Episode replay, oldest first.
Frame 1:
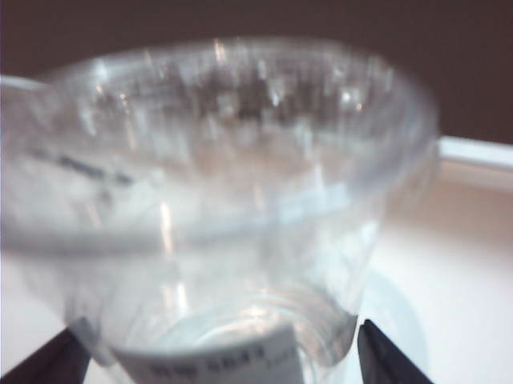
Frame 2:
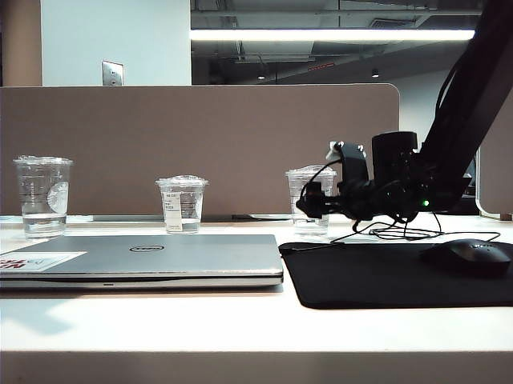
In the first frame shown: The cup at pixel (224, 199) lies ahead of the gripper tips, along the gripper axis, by 6.3 in.
